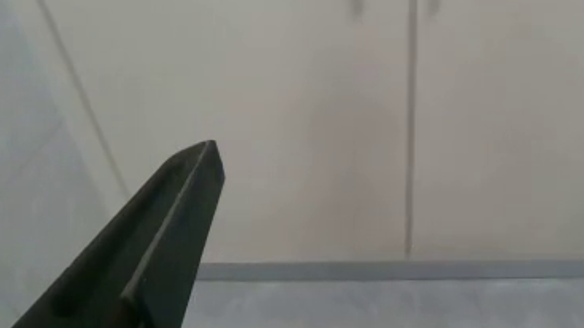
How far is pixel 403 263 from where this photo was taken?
0.832 metres

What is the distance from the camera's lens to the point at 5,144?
62.1 centimetres

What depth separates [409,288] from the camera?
0.904 m

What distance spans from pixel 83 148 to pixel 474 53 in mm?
527

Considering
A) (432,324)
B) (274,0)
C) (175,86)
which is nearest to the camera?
(274,0)

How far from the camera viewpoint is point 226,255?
33.73 inches

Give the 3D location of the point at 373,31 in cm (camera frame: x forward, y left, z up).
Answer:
(59.0, -9.4, 15.2)

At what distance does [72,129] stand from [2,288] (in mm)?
219

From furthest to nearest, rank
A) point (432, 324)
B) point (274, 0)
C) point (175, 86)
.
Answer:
point (432, 324) > point (175, 86) > point (274, 0)

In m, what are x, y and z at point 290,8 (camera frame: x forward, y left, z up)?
(0.587, 0.000, 0.172)

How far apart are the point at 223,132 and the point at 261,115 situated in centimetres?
6.1

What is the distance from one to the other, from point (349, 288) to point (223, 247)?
243 mm

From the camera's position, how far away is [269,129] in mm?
694

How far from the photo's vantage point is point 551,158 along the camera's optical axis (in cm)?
66.2

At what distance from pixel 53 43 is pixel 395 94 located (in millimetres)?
408

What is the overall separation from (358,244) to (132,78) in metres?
0.403

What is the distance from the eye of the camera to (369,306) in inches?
34.98

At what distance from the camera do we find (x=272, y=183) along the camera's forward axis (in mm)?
753

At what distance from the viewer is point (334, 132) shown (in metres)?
0.685

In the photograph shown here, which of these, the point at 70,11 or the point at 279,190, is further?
the point at 279,190

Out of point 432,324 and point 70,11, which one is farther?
point 432,324

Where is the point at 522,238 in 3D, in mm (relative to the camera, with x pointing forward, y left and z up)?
(761, -362, -117)

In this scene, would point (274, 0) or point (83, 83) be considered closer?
point (274, 0)
